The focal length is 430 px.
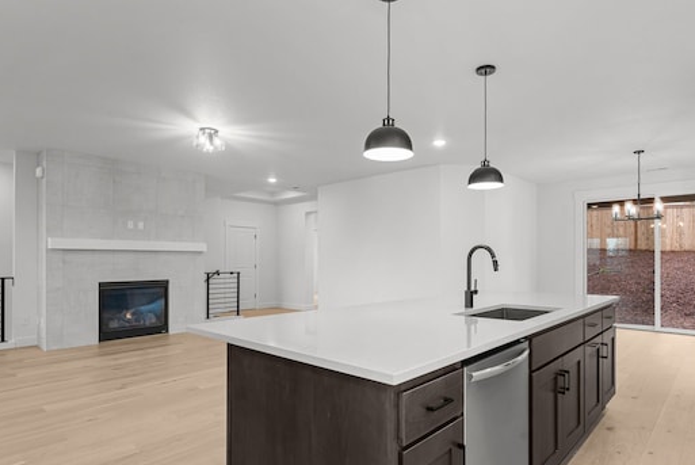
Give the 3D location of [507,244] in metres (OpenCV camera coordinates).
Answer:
(2.63, 0.20, 6.83)

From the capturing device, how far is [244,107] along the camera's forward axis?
13.2ft

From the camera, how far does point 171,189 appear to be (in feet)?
22.6

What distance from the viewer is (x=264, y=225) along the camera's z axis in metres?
10.6

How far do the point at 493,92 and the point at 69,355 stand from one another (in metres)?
5.58

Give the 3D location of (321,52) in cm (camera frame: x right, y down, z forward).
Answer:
(-16, -120, 292)

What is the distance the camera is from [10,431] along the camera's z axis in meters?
3.08

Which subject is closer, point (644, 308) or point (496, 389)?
point (496, 389)

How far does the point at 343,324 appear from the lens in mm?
2016

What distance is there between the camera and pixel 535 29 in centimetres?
253

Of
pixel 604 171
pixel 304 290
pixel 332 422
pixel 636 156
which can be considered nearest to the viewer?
pixel 332 422

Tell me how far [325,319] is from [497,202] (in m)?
5.19

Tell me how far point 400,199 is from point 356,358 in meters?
5.50

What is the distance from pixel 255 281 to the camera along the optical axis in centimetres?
1033

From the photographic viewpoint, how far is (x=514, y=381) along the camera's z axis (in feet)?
5.66

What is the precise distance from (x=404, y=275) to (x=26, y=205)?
207 inches

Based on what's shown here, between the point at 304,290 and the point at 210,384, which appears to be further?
the point at 304,290

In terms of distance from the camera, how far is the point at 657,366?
432cm

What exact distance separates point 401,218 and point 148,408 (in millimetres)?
4341

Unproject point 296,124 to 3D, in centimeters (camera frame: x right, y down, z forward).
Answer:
(-52, -111, 449)

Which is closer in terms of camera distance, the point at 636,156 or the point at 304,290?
the point at 636,156

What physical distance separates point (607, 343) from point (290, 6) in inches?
120

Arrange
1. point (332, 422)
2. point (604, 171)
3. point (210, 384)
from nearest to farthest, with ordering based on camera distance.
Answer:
point (332, 422) → point (210, 384) → point (604, 171)
